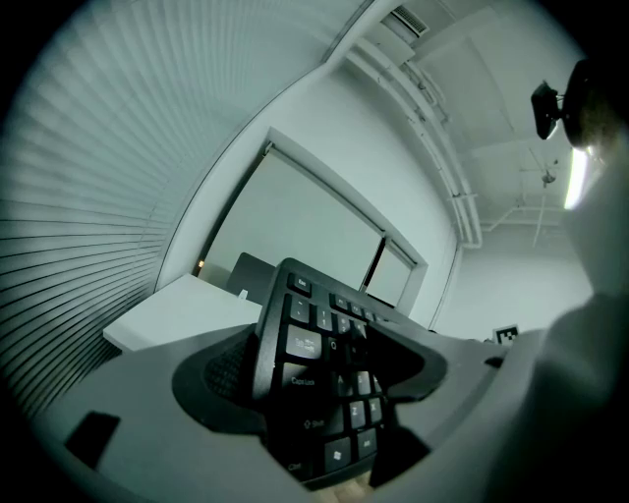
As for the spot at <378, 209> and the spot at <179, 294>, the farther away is the spot at <378, 209>.
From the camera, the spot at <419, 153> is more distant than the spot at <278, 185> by three hundred forty-nine millimetres.
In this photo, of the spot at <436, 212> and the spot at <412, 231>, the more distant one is the spot at <436, 212>.
